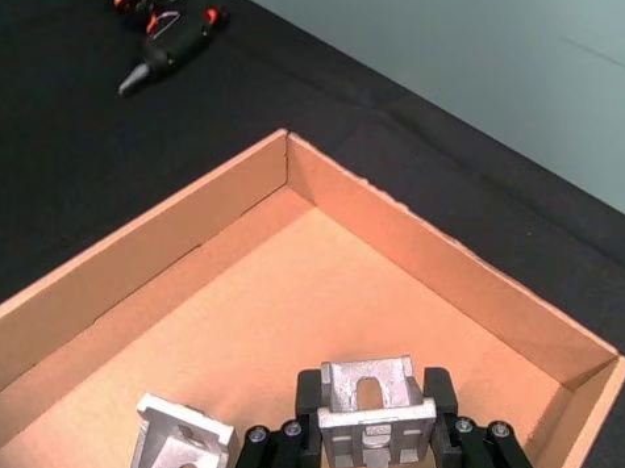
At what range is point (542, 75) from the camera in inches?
22.90

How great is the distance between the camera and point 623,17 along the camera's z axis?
0.489 m

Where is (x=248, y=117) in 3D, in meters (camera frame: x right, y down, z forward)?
(-0.043, -0.079, 0.350)

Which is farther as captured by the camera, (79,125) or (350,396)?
(79,125)

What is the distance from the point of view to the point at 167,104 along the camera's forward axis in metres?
0.353

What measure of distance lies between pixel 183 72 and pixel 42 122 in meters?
0.100

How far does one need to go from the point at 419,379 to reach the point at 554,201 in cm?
15.4

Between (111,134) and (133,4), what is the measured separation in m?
0.117

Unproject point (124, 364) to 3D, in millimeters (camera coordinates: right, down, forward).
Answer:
(-84, 58, 236)

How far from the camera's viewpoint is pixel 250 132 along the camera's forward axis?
34.1 centimetres

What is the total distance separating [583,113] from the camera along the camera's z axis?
0.572 m

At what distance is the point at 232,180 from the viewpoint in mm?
270

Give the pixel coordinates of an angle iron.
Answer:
(371, 410)

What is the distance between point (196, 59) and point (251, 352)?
242 millimetres

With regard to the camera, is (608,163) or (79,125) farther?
(608,163)

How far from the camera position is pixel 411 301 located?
0.265 m

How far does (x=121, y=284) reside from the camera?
0.816ft

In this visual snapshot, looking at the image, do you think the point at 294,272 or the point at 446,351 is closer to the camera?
the point at 446,351
